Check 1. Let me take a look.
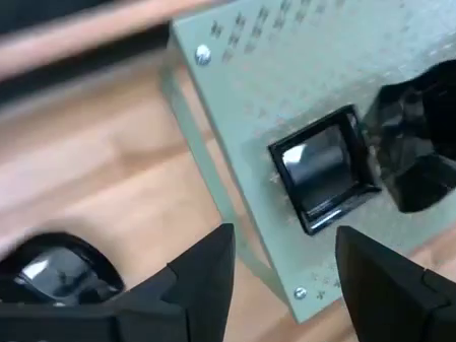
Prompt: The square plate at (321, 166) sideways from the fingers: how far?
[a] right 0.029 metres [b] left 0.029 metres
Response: a

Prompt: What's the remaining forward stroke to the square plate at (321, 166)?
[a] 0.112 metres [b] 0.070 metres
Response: a

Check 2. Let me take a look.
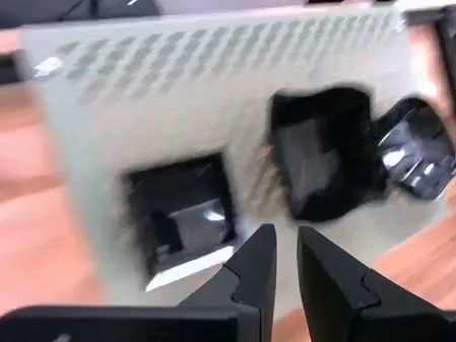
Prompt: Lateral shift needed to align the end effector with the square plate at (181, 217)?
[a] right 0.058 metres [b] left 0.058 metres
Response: b

